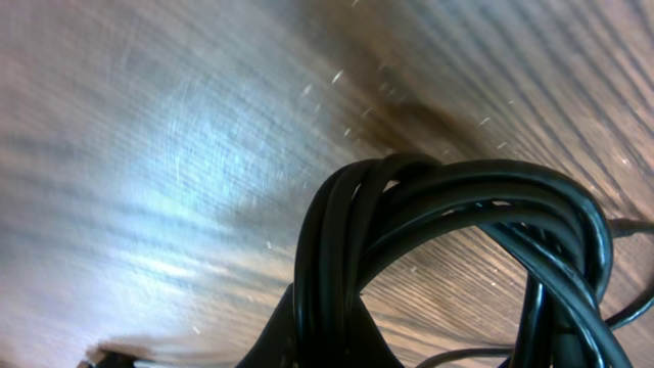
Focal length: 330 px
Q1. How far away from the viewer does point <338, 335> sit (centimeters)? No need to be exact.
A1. Approx. 7 centimeters

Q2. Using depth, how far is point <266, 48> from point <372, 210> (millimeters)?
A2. Approx. 60 millimeters

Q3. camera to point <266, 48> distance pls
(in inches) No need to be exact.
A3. Approx. 4 inches

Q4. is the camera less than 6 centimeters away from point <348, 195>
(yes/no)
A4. No

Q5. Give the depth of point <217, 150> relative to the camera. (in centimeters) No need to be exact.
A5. Approx. 12 centimeters

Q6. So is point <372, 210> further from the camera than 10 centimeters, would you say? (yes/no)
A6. No

